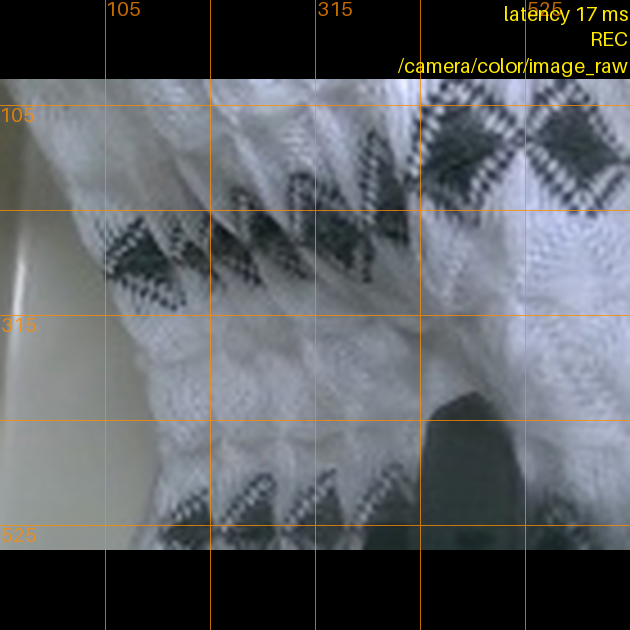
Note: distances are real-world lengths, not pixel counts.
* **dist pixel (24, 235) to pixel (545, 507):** 12 cm
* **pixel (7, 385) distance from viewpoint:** 17 cm
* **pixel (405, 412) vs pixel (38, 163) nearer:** Pixel (405, 412)
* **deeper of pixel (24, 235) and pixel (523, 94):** Pixel (24, 235)
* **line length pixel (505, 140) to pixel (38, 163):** 11 cm
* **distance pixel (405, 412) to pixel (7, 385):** 9 cm
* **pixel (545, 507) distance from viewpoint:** 8 cm
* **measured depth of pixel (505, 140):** 9 cm
